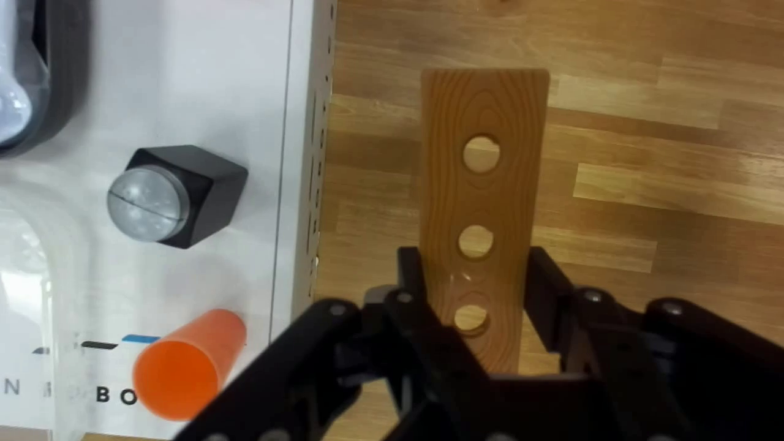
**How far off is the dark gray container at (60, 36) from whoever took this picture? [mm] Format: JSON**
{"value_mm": 206}

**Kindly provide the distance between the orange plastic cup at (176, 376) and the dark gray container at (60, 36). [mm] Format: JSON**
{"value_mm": 166}

